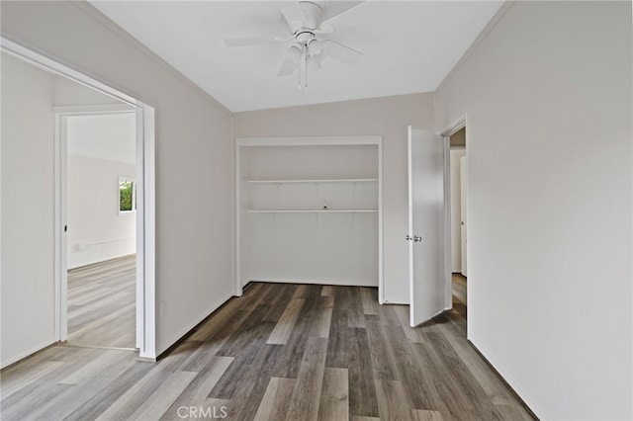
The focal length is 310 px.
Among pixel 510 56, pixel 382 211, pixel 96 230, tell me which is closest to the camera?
pixel 510 56

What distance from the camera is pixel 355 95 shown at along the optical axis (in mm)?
3789

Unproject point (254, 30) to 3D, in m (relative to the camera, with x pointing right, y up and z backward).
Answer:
(-0.46, 1.33, -2.26)

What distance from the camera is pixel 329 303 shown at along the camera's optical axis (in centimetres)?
390

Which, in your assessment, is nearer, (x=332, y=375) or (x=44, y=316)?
(x=332, y=375)

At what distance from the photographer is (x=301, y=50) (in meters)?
2.33

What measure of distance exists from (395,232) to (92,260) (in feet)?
20.5

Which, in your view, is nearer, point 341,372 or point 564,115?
point 564,115

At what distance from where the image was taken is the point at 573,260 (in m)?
1.54

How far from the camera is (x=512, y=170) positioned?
2082 millimetres

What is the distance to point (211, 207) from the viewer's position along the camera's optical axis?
11.7 ft

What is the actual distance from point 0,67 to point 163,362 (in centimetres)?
265

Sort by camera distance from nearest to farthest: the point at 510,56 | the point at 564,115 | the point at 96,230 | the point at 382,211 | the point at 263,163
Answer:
the point at 564,115
the point at 510,56
the point at 382,211
the point at 263,163
the point at 96,230

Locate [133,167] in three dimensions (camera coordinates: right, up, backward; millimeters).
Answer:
(-4584, 1075, -7652)

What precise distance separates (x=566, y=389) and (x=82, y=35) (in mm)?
3398

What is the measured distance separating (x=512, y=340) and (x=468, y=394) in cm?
48

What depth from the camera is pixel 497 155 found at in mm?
2309

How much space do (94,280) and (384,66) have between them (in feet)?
17.9

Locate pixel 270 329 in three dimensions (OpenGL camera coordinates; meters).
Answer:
(-0.47, -1.21, -3.12)

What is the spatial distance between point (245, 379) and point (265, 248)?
2.81 metres

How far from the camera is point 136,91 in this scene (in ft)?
7.66

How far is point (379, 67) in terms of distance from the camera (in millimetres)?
3023
